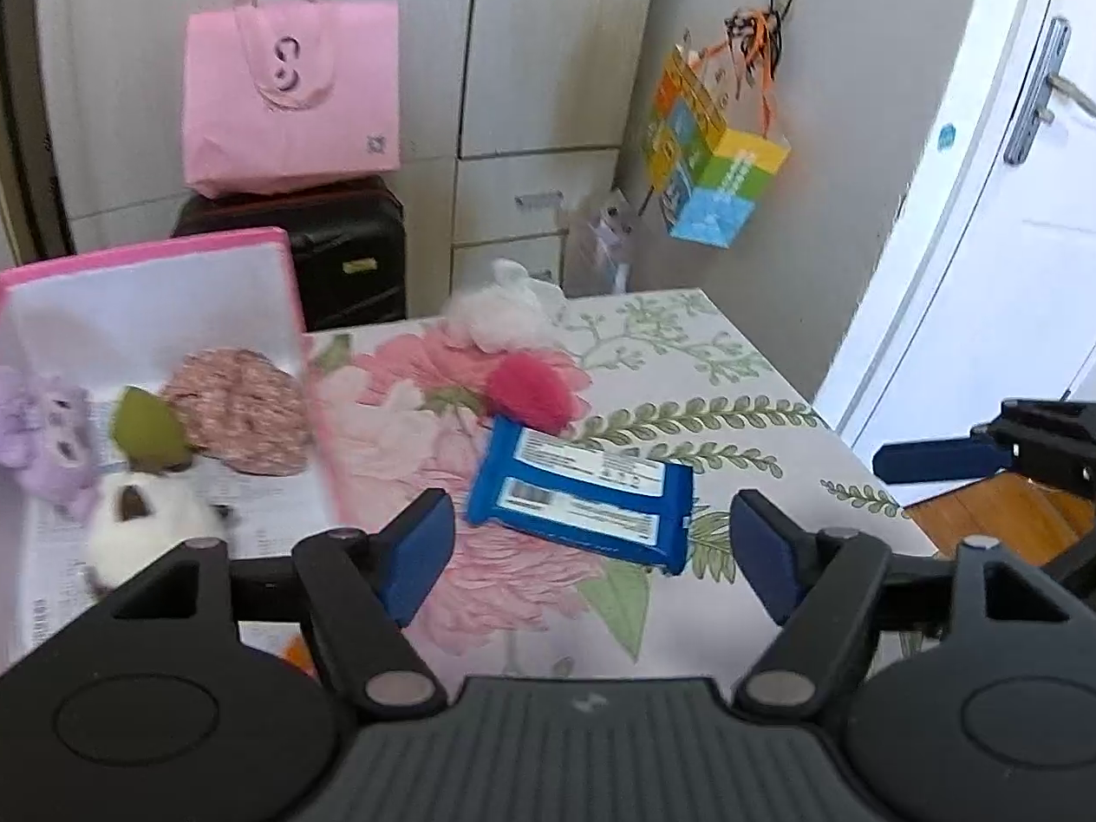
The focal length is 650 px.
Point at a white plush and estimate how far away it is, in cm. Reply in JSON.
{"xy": [513, 314], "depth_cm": 45.6}
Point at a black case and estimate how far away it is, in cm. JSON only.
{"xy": [344, 231], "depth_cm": 84.7}
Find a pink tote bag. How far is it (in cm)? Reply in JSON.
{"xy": [291, 91], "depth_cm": 77.5}
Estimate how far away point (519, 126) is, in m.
1.125
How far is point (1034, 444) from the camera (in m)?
0.199
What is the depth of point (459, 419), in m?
0.422
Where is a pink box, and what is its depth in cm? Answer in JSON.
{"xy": [113, 318], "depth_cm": 33.5}
